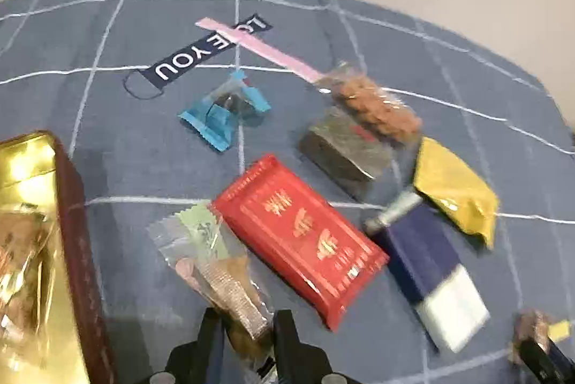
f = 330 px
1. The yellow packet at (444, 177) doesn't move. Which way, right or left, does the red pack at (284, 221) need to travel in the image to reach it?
Right.
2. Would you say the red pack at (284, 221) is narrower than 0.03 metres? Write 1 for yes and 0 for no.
0
